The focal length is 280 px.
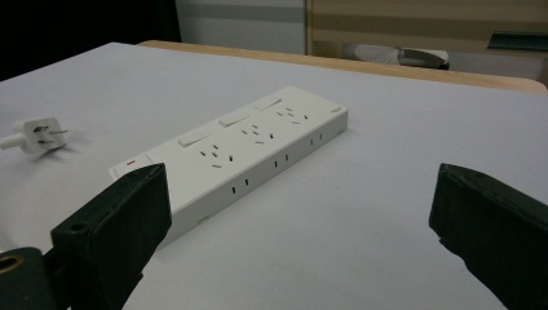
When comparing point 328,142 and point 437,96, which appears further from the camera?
point 437,96

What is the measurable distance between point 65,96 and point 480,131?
1.799 feet

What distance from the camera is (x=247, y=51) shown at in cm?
58.7

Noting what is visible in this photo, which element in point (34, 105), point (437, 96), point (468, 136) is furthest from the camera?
point (34, 105)

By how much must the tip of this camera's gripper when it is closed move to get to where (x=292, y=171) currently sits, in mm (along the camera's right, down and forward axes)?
(8, 8, 137)

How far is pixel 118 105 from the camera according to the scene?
384 mm

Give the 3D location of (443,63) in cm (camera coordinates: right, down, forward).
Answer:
(109.5, -58.4, 179.3)

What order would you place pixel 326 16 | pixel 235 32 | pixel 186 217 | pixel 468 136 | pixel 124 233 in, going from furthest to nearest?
pixel 235 32, pixel 326 16, pixel 468 136, pixel 186 217, pixel 124 233

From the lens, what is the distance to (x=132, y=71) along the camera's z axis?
0.488 metres

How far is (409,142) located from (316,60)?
0.989 ft

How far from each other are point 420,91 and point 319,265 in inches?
10.81

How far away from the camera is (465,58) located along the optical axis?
5.827 ft

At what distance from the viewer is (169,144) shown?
0.254 meters

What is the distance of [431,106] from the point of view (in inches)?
12.52

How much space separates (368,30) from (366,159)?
1.325m

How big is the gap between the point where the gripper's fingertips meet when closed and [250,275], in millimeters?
96

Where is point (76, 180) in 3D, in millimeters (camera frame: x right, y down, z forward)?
(-185, 24, 262)

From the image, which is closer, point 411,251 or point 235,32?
point 411,251

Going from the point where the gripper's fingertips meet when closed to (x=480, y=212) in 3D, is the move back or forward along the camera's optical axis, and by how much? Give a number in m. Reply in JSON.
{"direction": "back", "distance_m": 0.039}

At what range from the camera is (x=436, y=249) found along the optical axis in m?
0.179

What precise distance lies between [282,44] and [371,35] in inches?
18.58

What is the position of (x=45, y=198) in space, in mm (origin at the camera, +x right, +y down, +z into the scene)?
(-201, 38, 246)

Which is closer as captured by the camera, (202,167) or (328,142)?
(202,167)

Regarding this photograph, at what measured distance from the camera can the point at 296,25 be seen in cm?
146.9

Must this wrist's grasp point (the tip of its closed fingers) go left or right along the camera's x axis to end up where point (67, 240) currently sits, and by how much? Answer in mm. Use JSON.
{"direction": "left", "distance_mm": 51}

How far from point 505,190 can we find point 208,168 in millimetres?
187

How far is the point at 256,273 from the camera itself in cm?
17.7
